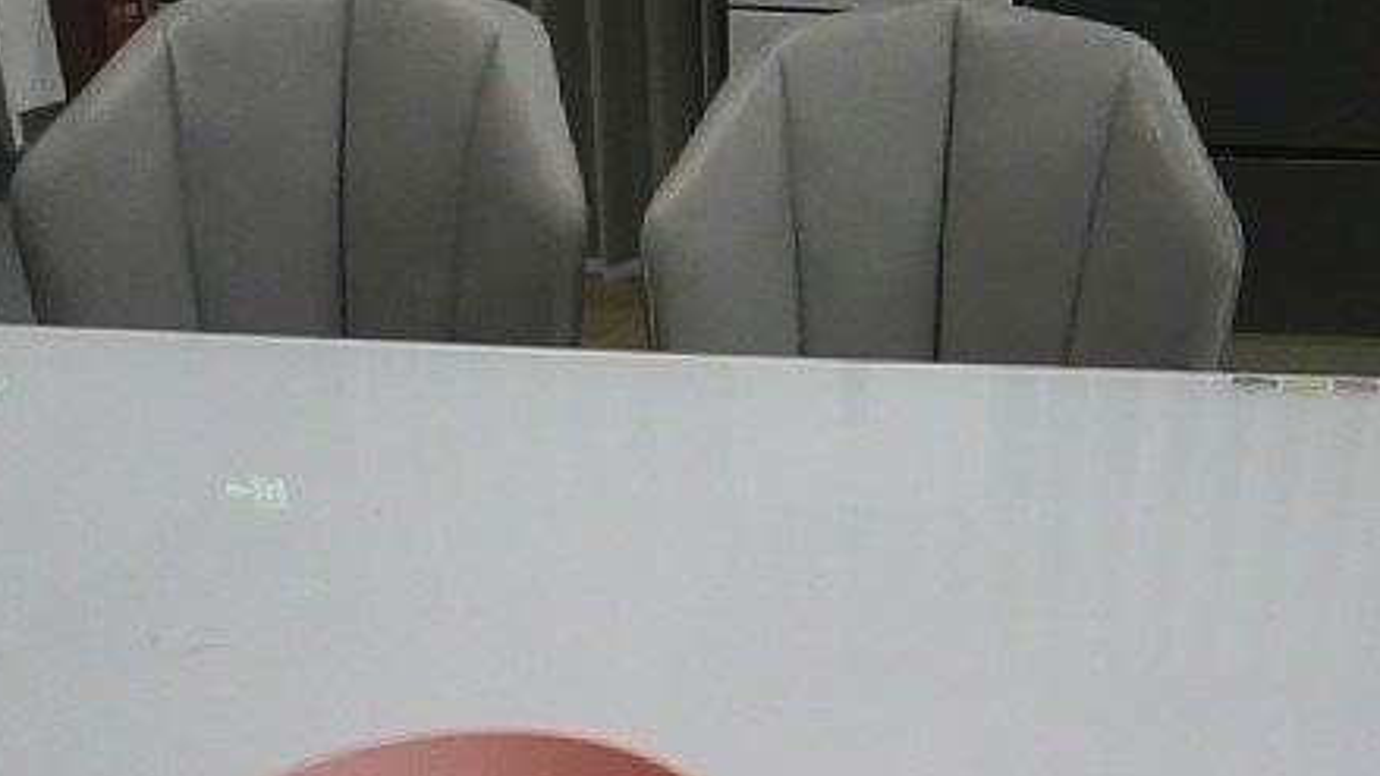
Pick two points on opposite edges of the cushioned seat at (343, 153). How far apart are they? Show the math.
True size ≈ 44.0 cm
Edge pixels: (37, 142), (577, 163)
Size in pixels = √((577 − 37)² + (163 − 142)²) = 540 px
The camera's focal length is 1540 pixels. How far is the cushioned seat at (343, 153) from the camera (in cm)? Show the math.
Distance = focal length × true size / size in pixels = 1540 × 44.0 / 540 = 125.5 cm
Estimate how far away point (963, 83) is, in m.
1.27
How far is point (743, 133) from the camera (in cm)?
123.8
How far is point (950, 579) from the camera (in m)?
0.64
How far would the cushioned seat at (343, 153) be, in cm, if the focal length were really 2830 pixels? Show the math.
Distance = focal length × true size / size in pixels = 2830 × 44.0 / 540 = 230.6 cm
